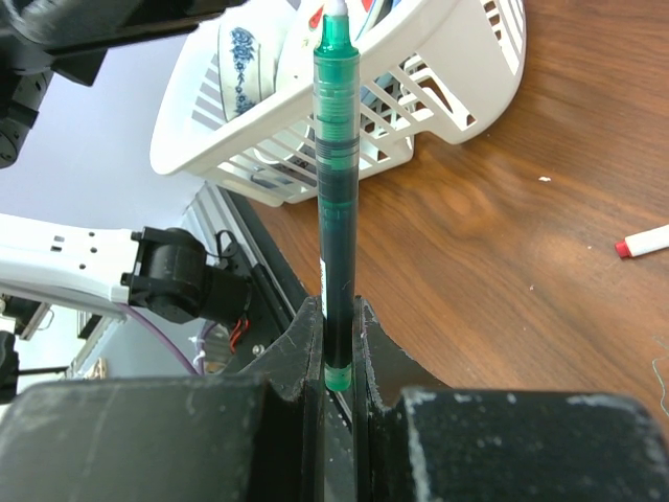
- What's the range from the camera to the spot at pixel (554, 163)?
- Its depth is about 12.5 in.
- Looking at this photo, is the spot at pixel (605, 160) farther from the camera than the spot at pixel (58, 291)? Yes or no?
- No.
- What's the camera's distance to the spot at pixel (387, 387)?
- Approximately 2.8 in.
- Say how far the spot at pixel (443, 300) is from the spot at pixel (58, 291).
- Roughly 25.0 in.
